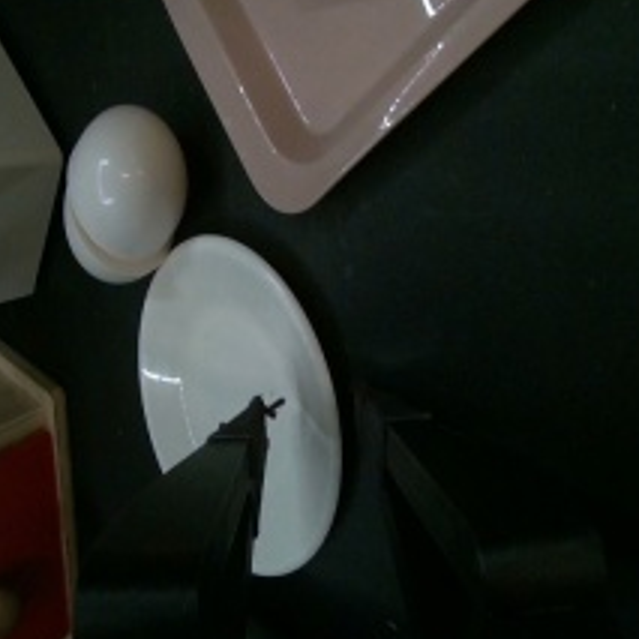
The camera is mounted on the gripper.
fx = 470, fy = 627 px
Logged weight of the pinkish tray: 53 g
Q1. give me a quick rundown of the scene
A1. Dim view of a dark surface with a white plate partly hidden by the gripper's left finger. A glossy white egg-shaped object sits near the plate, and a pinkish tray with a raised rim is cut off at the top. On the left edge there's part of a pale grey object and a wooden-edged box with a red interior.

Q2. Identify whichever of the pink tray near (367, 49) and the point at (451, 520) lies farther from the camera.
A2. pink tray near (367, 49)

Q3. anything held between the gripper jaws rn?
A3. No, nothing between them

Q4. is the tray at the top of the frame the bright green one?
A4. No, the tray there is pinkish, not green.

Q5. How far does the camera sit from the point at (634, 7)? Give it in cm. Number only.
A5. 9.6

Q6. How far does the small white round plate near (232, 361) lie from the point of view of this shot? Give it in cm. Number only.
A6. 17.0

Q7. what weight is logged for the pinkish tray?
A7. It's logged at 53 g.

